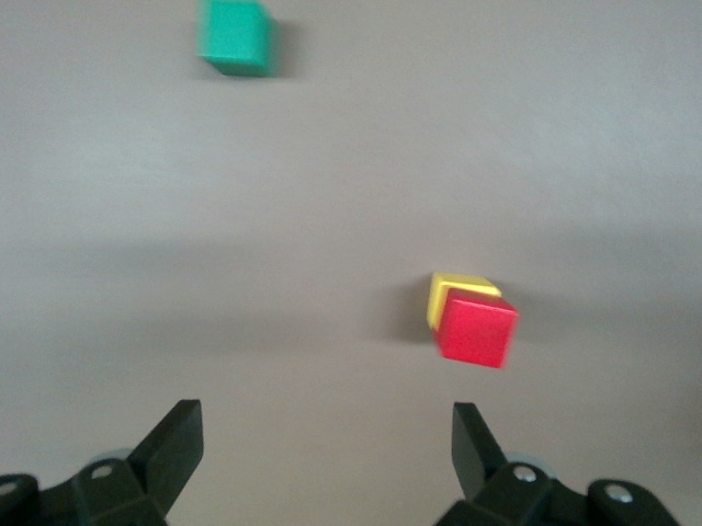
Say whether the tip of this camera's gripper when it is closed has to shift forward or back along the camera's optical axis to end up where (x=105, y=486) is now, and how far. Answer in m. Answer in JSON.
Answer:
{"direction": "back", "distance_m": 0.064}

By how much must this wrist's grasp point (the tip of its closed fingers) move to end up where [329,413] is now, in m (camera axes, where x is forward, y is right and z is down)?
(0.290, -0.016, 0.094)

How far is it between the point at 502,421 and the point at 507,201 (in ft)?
0.75

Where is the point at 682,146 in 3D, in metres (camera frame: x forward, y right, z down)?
(0.385, 0.300, -0.111)

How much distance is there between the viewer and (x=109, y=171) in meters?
0.43

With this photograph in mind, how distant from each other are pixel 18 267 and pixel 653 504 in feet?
1.84

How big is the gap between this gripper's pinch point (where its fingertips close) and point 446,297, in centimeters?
20.7

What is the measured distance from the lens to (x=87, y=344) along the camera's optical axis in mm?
462

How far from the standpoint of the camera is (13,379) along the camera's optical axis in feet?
1.56

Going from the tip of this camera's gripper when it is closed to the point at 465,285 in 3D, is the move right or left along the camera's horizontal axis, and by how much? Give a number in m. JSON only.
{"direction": "right", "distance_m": 0.107}

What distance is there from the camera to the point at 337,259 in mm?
425

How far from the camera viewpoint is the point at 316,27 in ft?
1.28

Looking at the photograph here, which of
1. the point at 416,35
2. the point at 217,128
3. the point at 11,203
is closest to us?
the point at 416,35

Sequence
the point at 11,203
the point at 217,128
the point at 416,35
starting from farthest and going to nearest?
the point at 11,203, the point at 217,128, the point at 416,35

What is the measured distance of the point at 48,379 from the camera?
47.2 cm

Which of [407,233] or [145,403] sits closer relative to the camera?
[407,233]

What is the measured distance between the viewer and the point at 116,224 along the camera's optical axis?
436 mm

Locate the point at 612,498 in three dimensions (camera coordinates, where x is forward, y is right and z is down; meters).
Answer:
(0.094, 0.058, 0.051)

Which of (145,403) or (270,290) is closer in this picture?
(270,290)

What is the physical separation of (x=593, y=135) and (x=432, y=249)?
18.0 cm

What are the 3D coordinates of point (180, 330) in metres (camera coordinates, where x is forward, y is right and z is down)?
(0.450, -0.185, 0.067)

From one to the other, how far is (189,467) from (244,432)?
0.35m

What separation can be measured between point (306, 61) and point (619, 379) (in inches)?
17.26

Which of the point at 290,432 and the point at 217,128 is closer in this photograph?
the point at 217,128

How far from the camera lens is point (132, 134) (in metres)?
0.42

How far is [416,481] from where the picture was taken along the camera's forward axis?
460 mm

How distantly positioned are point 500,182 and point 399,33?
0.17 metres
